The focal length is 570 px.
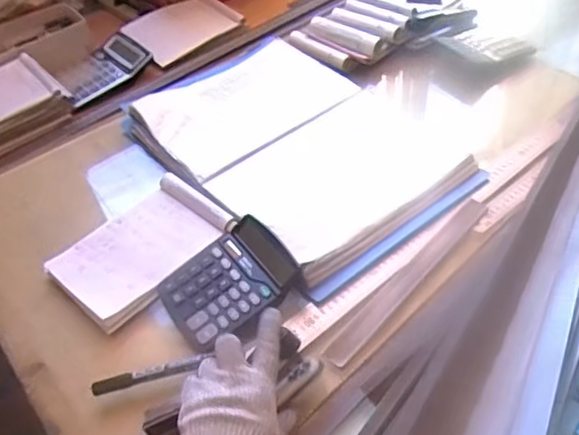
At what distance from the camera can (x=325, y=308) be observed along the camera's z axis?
25.53 inches

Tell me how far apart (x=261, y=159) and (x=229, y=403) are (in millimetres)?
425

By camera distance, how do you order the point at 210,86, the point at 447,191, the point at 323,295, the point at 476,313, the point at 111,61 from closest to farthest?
the point at 476,313 < the point at 323,295 < the point at 447,191 < the point at 210,86 < the point at 111,61

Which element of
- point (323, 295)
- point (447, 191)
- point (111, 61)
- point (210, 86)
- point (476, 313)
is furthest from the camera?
point (111, 61)

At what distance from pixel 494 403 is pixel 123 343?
0.406 metres

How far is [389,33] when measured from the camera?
101.4cm

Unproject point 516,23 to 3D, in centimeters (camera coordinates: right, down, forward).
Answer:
(44.2, -37.8, 108.3)

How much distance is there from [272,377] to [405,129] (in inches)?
19.35

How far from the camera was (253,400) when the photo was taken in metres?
0.490

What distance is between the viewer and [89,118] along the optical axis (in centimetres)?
103.0

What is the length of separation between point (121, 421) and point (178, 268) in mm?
190

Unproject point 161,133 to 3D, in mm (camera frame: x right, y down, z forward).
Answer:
(-198, -131, 893)

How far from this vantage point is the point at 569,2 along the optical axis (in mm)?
1124

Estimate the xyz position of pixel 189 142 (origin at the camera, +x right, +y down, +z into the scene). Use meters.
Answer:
(-0.152, -0.114, 0.872)

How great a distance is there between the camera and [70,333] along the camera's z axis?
2.204 feet

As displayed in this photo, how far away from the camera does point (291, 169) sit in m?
0.809

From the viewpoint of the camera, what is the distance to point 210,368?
515mm

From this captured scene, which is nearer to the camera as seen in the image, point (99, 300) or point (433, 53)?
point (99, 300)

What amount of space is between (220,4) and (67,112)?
0.432 meters

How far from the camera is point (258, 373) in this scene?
510mm

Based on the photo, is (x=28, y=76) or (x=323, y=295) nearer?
(x=323, y=295)

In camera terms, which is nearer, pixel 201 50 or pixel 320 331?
pixel 320 331

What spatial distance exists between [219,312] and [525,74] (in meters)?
0.681
